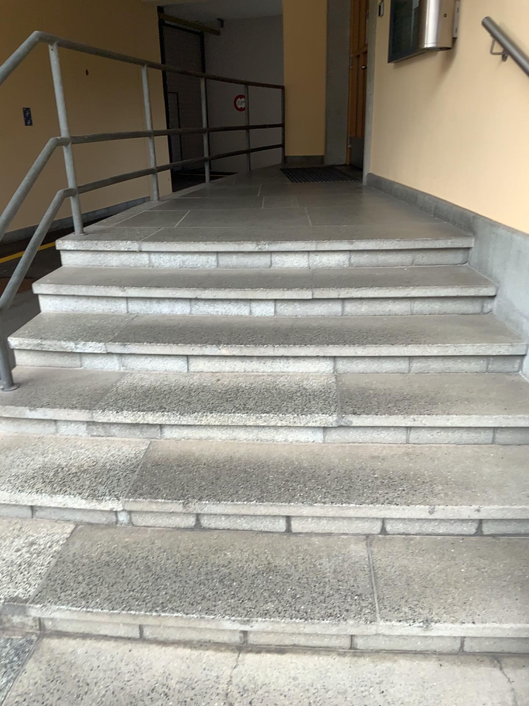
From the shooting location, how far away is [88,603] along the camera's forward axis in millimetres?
1663

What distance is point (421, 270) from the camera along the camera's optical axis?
2.77 metres

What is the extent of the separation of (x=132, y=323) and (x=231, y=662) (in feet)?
4.75

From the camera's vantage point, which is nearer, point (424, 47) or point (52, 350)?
point (52, 350)

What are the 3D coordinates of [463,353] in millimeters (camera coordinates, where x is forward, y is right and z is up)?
(2346, 801, -31)

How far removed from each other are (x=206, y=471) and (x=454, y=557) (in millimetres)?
837

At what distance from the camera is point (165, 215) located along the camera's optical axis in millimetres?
3635

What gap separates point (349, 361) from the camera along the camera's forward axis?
2383 millimetres

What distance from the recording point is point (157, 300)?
8.87 ft

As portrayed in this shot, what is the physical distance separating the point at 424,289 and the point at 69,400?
5.26 feet

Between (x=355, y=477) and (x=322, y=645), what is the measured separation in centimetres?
52

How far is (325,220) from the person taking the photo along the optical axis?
10.6 ft

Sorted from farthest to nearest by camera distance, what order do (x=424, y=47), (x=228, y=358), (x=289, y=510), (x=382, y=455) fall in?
1. (x=424, y=47)
2. (x=228, y=358)
3. (x=382, y=455)
4. (x=289, y=510)

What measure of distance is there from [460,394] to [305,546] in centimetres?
82

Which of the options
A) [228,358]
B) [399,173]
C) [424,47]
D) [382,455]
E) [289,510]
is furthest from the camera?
[399,173]

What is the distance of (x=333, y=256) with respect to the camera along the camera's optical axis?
9.28 feet

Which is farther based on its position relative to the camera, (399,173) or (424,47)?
(399,173)

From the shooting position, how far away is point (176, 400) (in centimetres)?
222

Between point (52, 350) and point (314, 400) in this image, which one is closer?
point (314, 400)

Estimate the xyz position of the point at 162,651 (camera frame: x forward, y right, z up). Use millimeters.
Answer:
(1688, -291, -881)

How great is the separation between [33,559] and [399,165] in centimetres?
337

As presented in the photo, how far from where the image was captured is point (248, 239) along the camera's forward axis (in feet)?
9.55

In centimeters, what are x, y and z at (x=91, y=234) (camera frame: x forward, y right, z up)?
(317, -94, 60)
